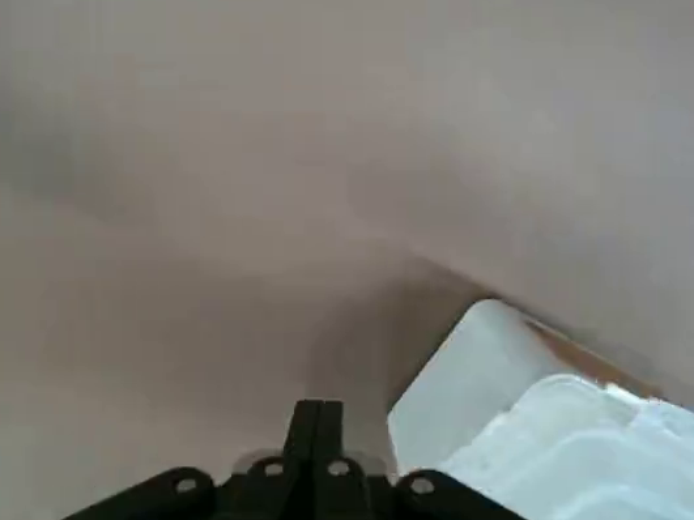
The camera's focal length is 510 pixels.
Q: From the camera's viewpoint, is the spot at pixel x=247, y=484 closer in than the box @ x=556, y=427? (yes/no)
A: yes
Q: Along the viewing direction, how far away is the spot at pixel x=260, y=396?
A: around 14.7 inches
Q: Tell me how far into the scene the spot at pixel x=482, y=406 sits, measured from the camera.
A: around 11.6 inches
